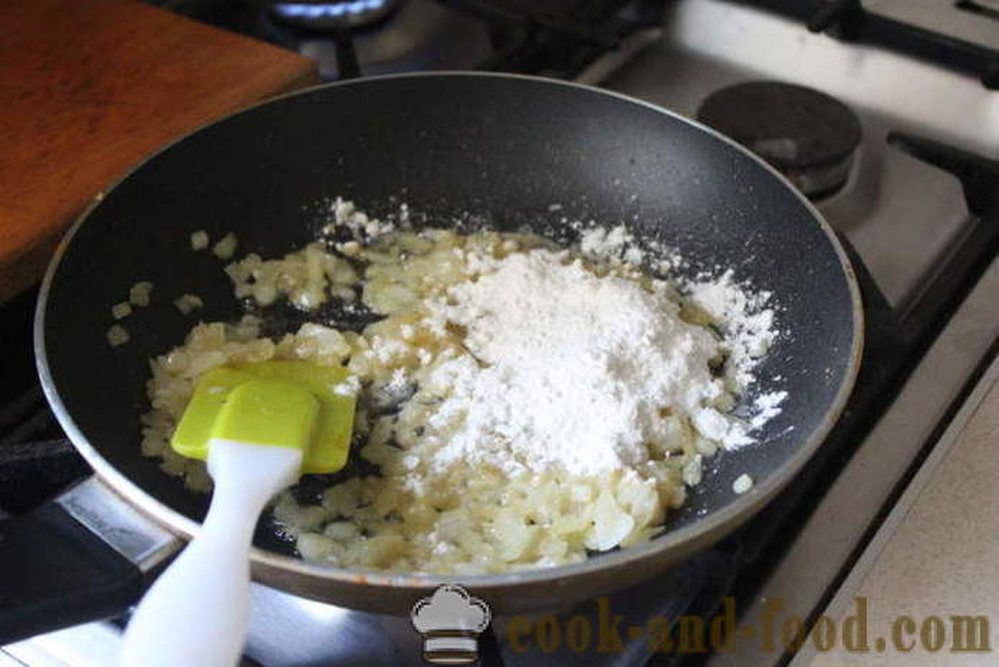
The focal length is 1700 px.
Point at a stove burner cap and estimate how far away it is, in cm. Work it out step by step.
Pixel: (789, 131)
Opposite edges: (709, 95), (851, 160)
Apparent span = √((851 - 709)² + (160 - 95)²) = 156 px
Actual span ≈ 6.2 cm
Distance = focal length × actual span / apparent span = 1700 × 6.2 / 156 = 67.6 cm
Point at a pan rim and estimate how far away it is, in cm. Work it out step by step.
Pixel: (516, 577)
Opposite edges: (45, 387), (850, 393)
Apparent span = √((850 - 45)² + (393 - 387)²) = 805 px
Actual span ≈ 23.3 cm
Distance = focal length × actual span / apparent span = 1700 × 23.3 / 805 = 49.2 cm
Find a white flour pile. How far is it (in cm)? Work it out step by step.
Pixel: (572, 368)
Opposite edges: (437, 368), (722, 383)
Apparent span = √((722 - 437)² + (383 - 368)²) = 285 px
Actual span ≈ 10.0 cm
Distance = focal length × actual span / apparent span = 1700 × 10.0 / 285 = 59.6 cm
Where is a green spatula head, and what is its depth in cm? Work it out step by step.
Pixel: (272, 411)
Opposite edges: (186, 410), (352, 413)
Apparent span = √((352 - 186)² + (413 - 410)²) = 166 px
Actual span ≈ 5.5 cm
Distance = focal length × actual span / apparent span = 1700 × 5.5 / 166 = 56.3 cm
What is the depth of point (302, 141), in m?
0.663
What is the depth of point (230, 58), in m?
0.672
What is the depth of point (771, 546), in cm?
55.4
